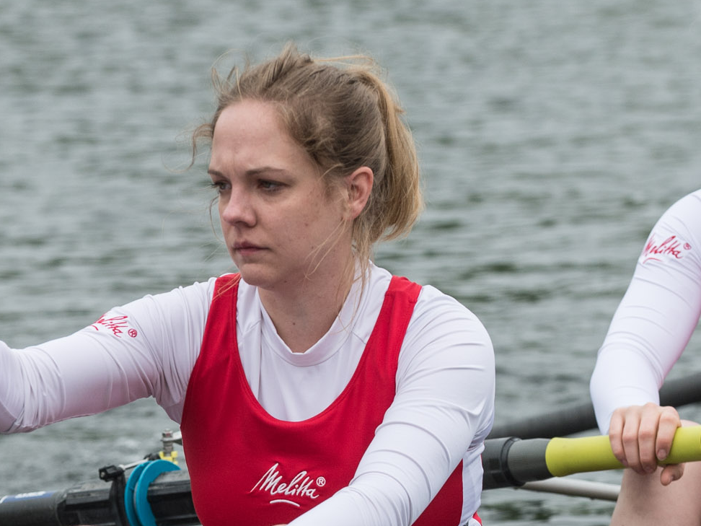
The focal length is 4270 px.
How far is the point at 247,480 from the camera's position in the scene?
720 cm

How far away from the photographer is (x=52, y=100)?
102ft

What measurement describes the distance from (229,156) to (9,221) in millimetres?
16608

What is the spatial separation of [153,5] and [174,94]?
31.0 feet

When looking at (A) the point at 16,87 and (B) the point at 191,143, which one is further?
(A) the point at 16,87

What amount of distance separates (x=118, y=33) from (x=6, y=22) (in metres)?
1.60

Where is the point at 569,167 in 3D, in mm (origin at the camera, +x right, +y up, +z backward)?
(1307, 568, -25569)

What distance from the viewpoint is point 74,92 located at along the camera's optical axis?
31902 mm

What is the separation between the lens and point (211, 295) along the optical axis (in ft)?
24.4

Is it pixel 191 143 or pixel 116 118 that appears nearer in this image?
pixel 191 143

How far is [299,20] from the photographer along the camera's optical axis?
37.7 m

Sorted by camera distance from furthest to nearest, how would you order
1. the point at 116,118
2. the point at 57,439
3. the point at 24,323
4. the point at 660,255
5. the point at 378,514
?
the point at 116,118 > the point at 24,323 > the point at 57,439 > the point at 660,255 > the point at 378,514

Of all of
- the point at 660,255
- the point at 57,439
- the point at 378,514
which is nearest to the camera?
the point at 378,514

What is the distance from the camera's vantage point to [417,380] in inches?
275

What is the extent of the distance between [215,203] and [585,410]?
3.81 metres

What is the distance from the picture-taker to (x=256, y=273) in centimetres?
688

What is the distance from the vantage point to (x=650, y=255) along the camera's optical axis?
878 cm

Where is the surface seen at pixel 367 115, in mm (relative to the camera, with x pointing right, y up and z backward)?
(27, 238, -6931)

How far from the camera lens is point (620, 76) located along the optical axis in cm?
3223

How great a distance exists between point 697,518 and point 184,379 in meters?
1.31

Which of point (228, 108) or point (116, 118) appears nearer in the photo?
point (228, 108)

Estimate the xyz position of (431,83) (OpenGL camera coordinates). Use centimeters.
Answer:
(61, 134, -3205)

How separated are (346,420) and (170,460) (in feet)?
5.28
